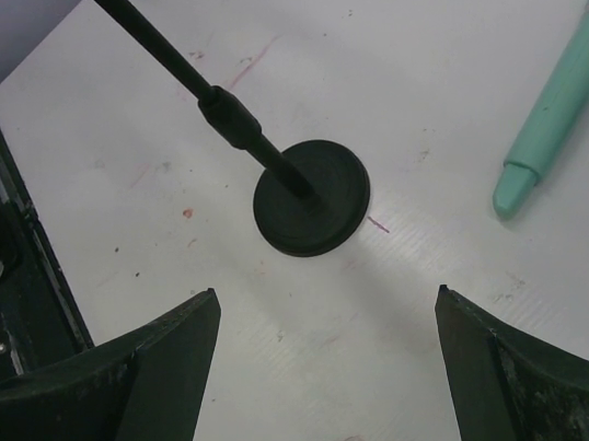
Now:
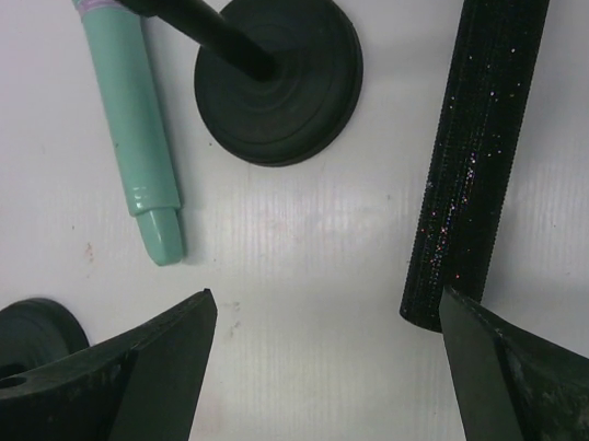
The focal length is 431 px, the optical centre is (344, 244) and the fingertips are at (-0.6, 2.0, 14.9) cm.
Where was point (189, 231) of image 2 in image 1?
[525, 204]
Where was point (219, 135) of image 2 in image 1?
out of view
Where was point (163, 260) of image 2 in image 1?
[503, 209]
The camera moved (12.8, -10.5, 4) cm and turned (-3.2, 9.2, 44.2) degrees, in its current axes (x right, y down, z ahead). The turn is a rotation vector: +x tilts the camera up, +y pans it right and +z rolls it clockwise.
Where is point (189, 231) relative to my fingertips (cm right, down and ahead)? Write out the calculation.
Match in image 1: (525, 204)
Lens distortion: small
With the camera's turn undone = (525, 204) rotated by (3.2, -9.2, -44.2) degrees = (372, 97)
Shift in x = 372 − 189 = 183 px
Pixels from centre = 372 − 344 = 28 px
Depth = (focal length × move right − pixels from centre × move ahead) / shift = (431 × 12.8 − 28 × 4) / 183 = (5516.8 − 112) / 183 = 5404.8 / 183 = 29.5 cm
Right of the camera = (x − centre x) × depth / focal length = (189 − 344) × 29.5 / 431 = -10.6 cm
Down from the camera = (y − centre y) × depth / focal length = (231 − 244) × 29.5 / 431 = -0.9 cm
Offset = (right, down, depth) − fingertips = (-10.6, -0.9, 29.5) − (-0.6, 2.0, 14.9) = (-10.0, -2.9, 14.6) cm
Between the fingers? no
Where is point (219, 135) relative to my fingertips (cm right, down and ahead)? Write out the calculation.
Match in image 1: out of view, so can't triangulate
Estimated depth ≈ 27.1 cm
Right of the camera = (x − centre x) × depth / focal length = (219 − 344) × 27.1 / 431 = -7.9 cm
Down from the camera = (y − centre y) × depth / focal length = (135 − 244) × 27.1 / 431 = -6.9 cm
Offset = (right, down, depth) − fingertips = (-7.9, -6.9, 27.1) − (-0.6, 2.0, 14.9) = (-7.3, -8.9, 12.2) cm
Between the fingers? no
